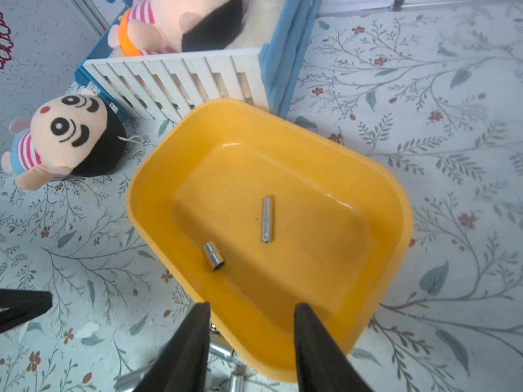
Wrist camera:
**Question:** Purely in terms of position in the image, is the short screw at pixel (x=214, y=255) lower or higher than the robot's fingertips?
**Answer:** higher

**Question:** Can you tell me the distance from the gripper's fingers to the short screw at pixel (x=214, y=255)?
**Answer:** 5.6 inches

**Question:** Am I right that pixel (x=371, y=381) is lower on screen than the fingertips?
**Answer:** yes

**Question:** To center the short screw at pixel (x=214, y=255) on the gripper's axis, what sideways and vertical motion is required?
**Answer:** left: 1.5 inches, then down: 2.8 inches

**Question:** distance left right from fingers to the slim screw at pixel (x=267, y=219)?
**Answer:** right: 0.7 inches

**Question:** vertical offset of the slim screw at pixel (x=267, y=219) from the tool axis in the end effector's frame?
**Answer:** down: 1.7 inches

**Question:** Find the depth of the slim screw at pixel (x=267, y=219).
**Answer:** 9.3 inches

